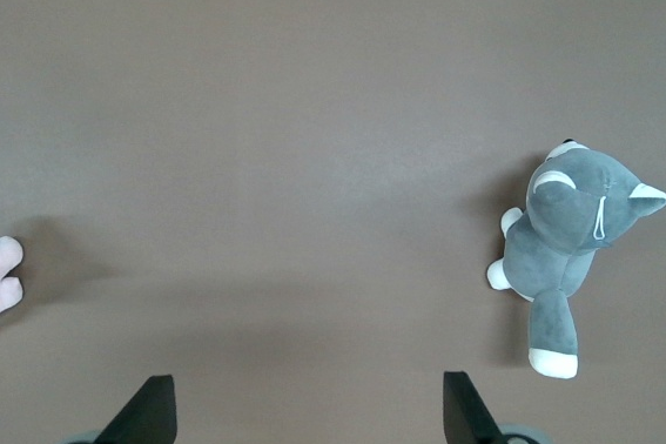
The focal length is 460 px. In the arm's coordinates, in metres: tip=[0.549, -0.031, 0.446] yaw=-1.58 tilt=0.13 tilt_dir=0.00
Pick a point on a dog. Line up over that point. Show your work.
Dog: pixel (572, 239)
Spot straight below the gripper: (329, 263)
Error right in the picture ~ 0.268 m
Error up in the picture ~ 0.034 m
Picture right, in the arm's axes = (cos(yaw), sin(yaw)) = (cos(-1.58), sin(-1.58)) = (-0.009, -1.000)
Picture up, in the arm's axes = (-sin(yaw), cos(yaw)) = (1.000, -0.009)
Move = error right * picture right + error up * picture up = 0.268 * (-0.009, -1.000) + 0.034 * (1.000, -0.009) = (0.032, -0.268) m
Target = tip + move = (0.549, -0.031) + (0.032, -0.268) = (0.581, -0.299) m
Length of the move = sqrt(0.032**2 + (-0.268)**2) = 0.270 m
Lined up before the move (within 0.02 m)? 0.270 >= 0.02, so no
